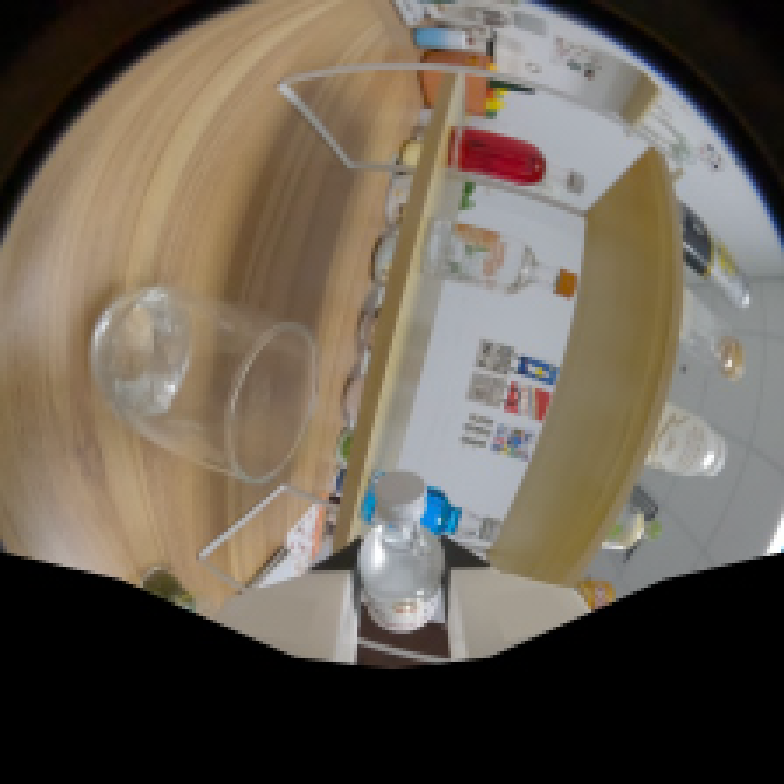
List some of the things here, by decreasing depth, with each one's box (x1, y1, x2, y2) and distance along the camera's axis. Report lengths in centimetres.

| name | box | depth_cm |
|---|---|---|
| blue bottle | [360, 472, 500, 546] | 19.3 |
| wooden shelf | [336, 77, 682, 584] | 18.5 |
| clear glass bottle | [424, 217, 578, 298] | 15.5 |
| red bottle | [452, 126, 546, 186] | 14.4 |
| clear glass cup | [91, 287, 318, 483] | 7.9 |

